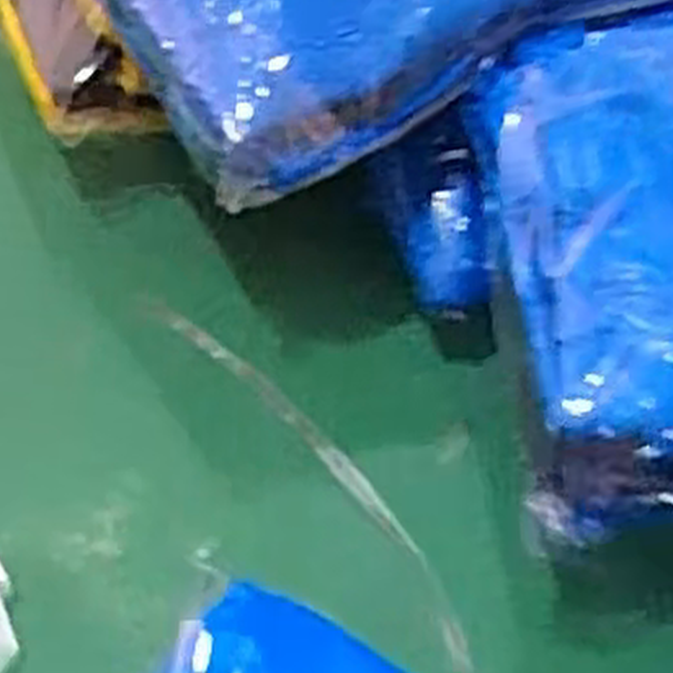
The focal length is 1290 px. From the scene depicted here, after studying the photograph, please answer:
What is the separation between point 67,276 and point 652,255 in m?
0.298

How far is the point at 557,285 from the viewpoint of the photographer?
0.501 m

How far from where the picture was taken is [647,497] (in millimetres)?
490

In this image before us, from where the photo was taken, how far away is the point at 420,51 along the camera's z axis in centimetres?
57.9

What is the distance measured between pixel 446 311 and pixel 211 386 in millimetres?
121

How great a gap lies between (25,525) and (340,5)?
268 mm

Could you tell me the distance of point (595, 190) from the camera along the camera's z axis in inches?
20.46

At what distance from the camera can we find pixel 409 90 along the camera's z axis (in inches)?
22.83

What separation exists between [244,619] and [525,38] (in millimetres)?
293

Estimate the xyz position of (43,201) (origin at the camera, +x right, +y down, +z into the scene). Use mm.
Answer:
(-157, -72, 681)

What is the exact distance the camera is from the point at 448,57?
1.906ft

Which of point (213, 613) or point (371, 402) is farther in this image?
point (371, 402)

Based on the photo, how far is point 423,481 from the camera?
595mm

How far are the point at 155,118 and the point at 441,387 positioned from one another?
207 mm

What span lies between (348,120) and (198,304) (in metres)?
0.148

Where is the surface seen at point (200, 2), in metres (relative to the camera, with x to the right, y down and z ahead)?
(-0.062, -0.153, 0.585)

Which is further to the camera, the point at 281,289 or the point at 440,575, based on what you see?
the point at 281,289

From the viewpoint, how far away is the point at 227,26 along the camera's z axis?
57.6cm

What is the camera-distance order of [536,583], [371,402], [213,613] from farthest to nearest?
[371,402] → [536,583] → [213,613]

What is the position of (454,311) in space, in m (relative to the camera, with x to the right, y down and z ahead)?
(0.058, -0.012, 0.633)

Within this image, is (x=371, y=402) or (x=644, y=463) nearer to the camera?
(x=644, y=463)

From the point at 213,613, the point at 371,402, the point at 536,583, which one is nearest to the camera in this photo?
the point at 213,613

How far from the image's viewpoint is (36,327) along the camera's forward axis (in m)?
0.624
